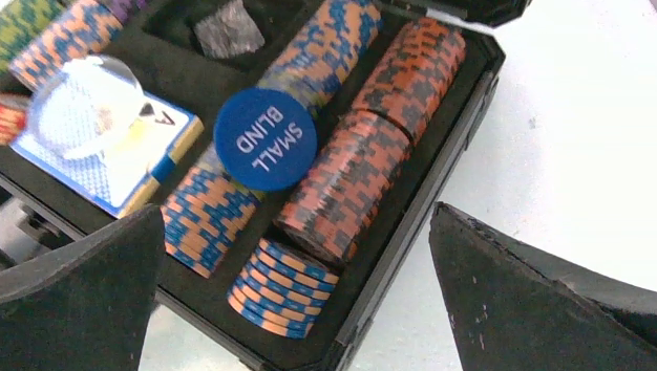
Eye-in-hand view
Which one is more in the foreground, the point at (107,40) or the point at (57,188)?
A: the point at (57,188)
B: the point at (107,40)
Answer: A
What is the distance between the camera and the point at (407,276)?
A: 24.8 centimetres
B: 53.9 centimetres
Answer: A
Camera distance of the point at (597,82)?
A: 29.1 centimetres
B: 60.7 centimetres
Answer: A
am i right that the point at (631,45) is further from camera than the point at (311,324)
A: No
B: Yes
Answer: B
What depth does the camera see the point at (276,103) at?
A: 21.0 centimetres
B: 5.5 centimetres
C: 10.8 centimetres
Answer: A
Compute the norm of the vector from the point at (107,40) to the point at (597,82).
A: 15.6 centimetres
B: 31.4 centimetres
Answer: B
